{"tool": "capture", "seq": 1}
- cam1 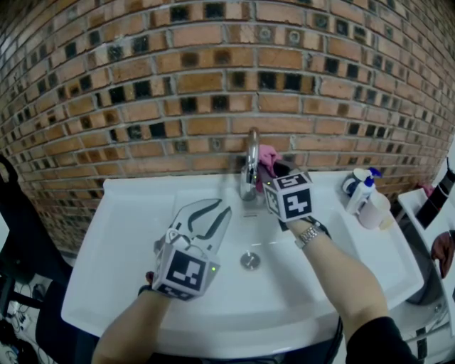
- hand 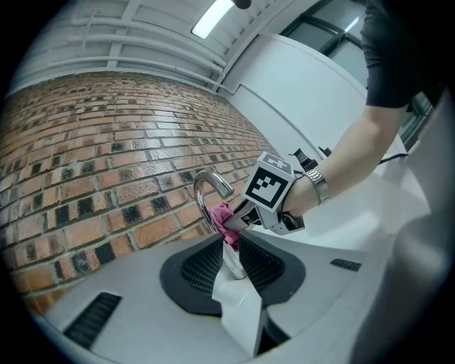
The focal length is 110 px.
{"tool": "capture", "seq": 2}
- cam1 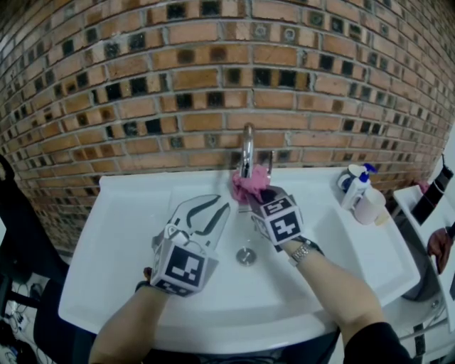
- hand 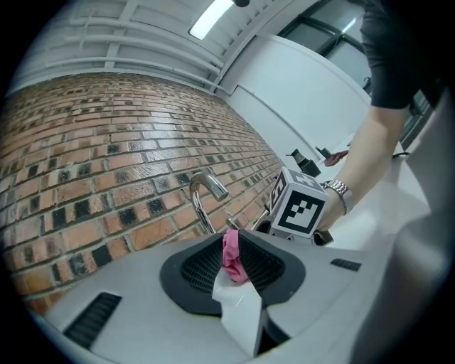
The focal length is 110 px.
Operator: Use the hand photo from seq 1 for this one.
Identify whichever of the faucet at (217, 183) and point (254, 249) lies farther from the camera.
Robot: the faucet at (217, 183)
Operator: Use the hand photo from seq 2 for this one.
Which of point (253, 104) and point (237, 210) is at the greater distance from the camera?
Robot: point (253, 104)
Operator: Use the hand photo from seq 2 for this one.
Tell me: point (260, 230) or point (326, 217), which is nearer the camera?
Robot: point (326, 217)
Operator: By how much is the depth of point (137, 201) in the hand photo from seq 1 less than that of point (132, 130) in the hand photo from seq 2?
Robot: 9.6 cm
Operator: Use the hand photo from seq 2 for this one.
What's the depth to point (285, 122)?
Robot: 119.8 cm
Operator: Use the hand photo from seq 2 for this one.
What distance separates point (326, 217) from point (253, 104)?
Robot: 172.8 cm
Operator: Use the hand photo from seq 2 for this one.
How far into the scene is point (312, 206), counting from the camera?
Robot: 11.4 cm
